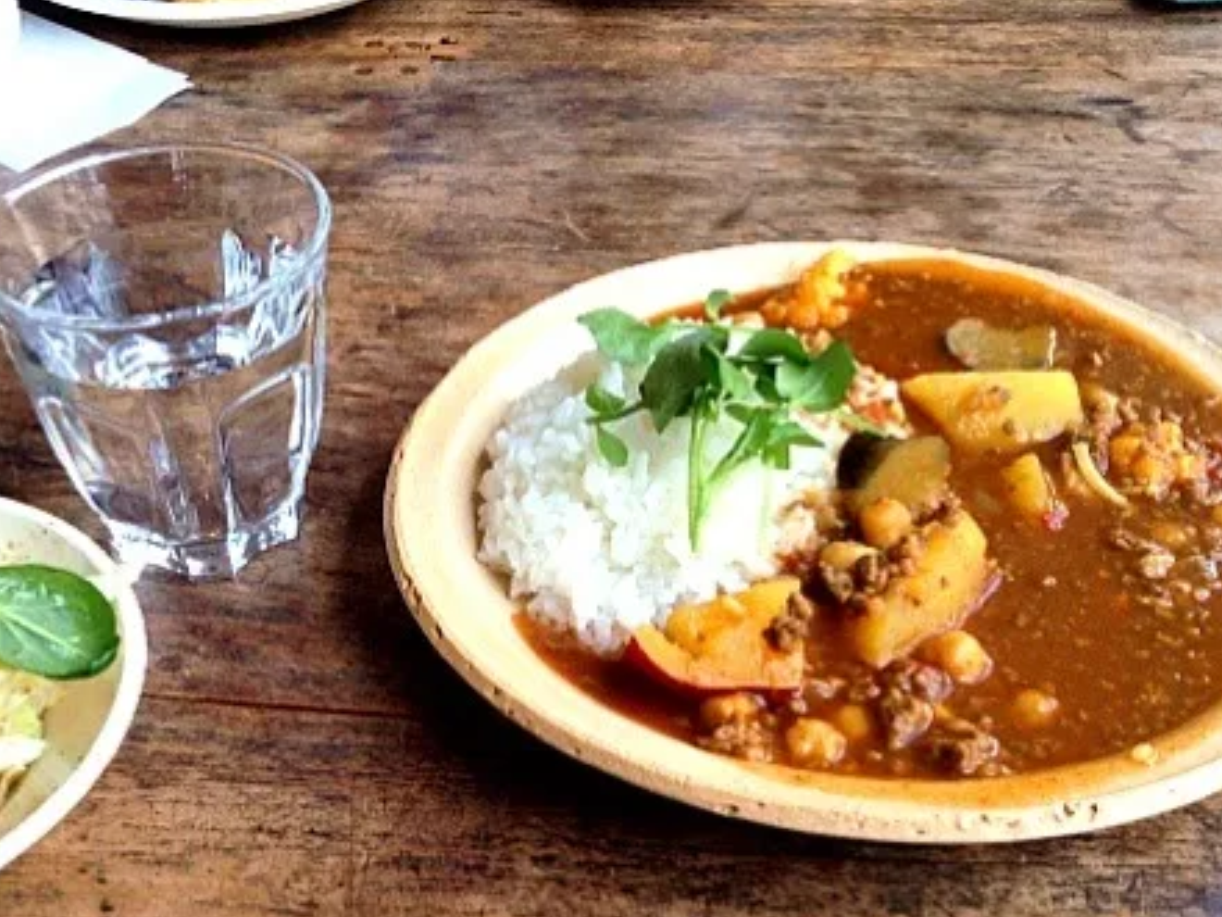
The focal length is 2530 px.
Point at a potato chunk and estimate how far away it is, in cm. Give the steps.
Position in the image: (726, 643)
Edges: (629, 659), (798, 637)
Span in pixels = √((798 - 629)² + (659 - 637)²) = 170 px
Physical span ≈ 3.9 cm
Depth = focal length × physical span / span in pixels = 2530 × 3.9 / 170 = 58.0 cm
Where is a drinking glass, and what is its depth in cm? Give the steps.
Position in the image: (168, 340)
Edges: (118, 151), (234, 573)
Span in pixels = √((234 - 118)² + (573 - 151)²) = 438 px
Physical span ≈ 10.9 cm
Depth = focal length × physical span / span in pixels = 2530 × 10.9 / 438 = 63.0 cm
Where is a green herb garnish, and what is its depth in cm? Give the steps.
Position in the image: (715, 393)
Edges: (590, 387), (840, 404)
Span in pixels = √((840 - 590)² + (404 - 387)²) = 251 px
Physical span ≈ 5.8 cm
Depth = focal length × physical span / span in pixels = 2530 × 5.8 / 251 = 58.5 cm
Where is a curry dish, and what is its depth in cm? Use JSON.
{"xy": [978, 548], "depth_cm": 59.7}
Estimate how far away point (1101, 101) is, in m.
0.827
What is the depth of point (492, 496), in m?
0.616
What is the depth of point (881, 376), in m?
0.651
